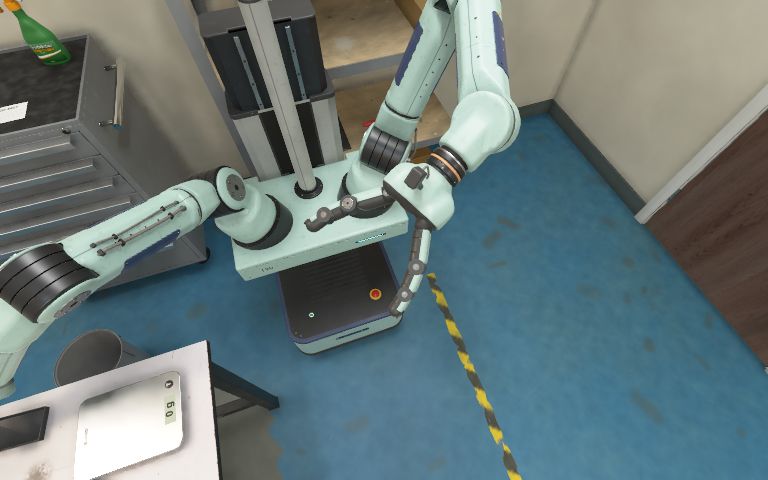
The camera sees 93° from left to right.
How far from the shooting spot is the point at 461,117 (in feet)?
1.731

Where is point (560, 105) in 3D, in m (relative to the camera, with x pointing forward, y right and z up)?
(2.308, 1.113, 0.848)

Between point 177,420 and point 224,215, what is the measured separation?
0.474 meters

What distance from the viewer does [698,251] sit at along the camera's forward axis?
1.718m

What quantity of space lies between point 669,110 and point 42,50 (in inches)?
95.01

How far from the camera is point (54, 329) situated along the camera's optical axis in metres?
1.718

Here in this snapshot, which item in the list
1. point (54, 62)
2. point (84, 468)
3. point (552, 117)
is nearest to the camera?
point (84, 468)

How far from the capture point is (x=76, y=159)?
44.60 inches

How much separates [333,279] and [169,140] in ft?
3.363

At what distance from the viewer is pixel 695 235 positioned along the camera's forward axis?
1710mm

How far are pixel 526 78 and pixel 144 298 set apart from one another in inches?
93.50

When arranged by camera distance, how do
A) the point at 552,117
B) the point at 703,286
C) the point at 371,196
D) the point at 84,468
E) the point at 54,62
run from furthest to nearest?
the point at 552,117
the point at 703,286
the point at 54,62
the point at 84,468
the point at 371,196

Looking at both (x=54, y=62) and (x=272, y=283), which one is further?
(x=272, y=283)

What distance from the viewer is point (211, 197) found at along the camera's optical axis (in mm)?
829

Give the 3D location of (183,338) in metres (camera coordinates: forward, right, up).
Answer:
(1.687, -0.924, -0.454)

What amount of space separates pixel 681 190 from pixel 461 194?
40.24 inches

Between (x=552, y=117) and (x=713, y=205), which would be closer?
(x=713, y=205)

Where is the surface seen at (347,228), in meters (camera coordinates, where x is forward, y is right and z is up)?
(1.065, -0.106, 0.033)

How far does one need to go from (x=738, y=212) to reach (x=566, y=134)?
1025mm

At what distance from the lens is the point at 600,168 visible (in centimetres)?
213.0

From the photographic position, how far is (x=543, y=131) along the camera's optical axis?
2.340 meters

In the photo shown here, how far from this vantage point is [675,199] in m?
1.753

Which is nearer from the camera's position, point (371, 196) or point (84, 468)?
point (371, 196)
